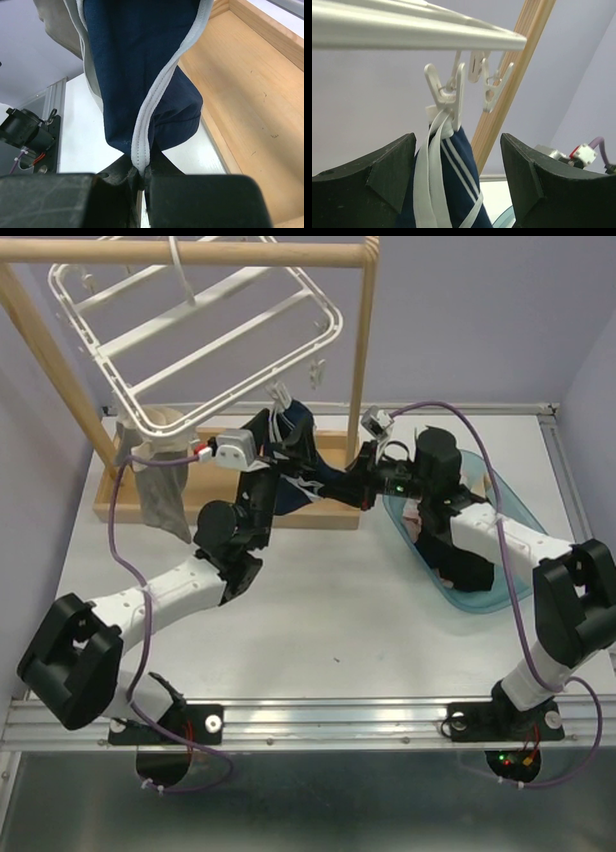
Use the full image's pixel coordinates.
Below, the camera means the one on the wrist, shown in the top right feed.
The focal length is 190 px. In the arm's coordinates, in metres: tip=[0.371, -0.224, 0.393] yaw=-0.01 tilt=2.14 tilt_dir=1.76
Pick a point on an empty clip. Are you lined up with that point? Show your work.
Empty clip: pixel (494, 90)
Going straight down, the gripper lands at: (457, 136)
Gap right in the picture ≈ 0.027 m
Gap up in the picture ≈ 0.060 m
Picture right, in the arm's axes = (cos(yaw), sin(yaw)) = (cos(-0.01), sin(-0.01)) = (1.000, -0.010)
Picture up, in the arm's axes = (-sin(yaw), cos(yaw)) = (0.010, 1.000)
Move = gap right × picture right + gap up × picture up = 0.027 × (1.000, -0.010) + 0.060 × (0.010, 1.000) = (0.028, 0.060) m
Target = tip + move = (0.371, -0.224) + (0.028, 0.060) = (0.399, -0.164) m
Distance to move = √(0.028² + 0.060²) = 0.066 m
Lined up (within 0.02 m)? 0.066 ≥ 0.02, so no
